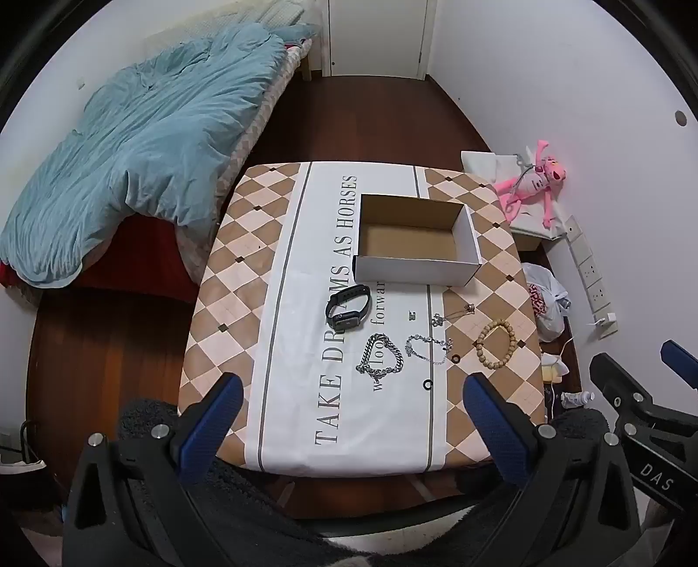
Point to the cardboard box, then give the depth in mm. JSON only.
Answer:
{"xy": [417, 266], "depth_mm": 362}

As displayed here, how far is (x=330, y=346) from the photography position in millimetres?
368

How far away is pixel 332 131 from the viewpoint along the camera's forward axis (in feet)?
4.39

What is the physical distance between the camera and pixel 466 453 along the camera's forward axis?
301mm

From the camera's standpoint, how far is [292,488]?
61.2 cm

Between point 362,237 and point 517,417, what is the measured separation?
1.305ft

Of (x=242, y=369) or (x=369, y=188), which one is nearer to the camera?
(x=242, y=369)

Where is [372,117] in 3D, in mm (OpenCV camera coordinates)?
(140, -1128, 1420)

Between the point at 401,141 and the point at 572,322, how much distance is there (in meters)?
1.24

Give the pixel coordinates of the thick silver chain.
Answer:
(378, 360)

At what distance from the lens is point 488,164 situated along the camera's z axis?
915mm

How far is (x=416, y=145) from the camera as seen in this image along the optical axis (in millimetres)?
1296

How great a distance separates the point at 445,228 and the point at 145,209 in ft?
1.88

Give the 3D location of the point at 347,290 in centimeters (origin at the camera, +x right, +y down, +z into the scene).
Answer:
(-0.4, -0.9, 38.6)

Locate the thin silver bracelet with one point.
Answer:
[428, 348]

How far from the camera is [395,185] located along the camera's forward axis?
506mm

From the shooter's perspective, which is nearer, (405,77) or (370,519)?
(370,519)

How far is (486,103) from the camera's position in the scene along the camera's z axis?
42.68 inches

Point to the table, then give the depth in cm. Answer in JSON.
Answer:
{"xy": [244, 271], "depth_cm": 41.7}

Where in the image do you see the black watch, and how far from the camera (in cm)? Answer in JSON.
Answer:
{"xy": [348, 306], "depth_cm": 39.3}

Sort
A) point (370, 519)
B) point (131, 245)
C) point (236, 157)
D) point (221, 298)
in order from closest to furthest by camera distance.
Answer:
point (370, 519) → point (221, 298) → point (131, 245) → point (236, 157)

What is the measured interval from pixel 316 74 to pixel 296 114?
858 millimetres
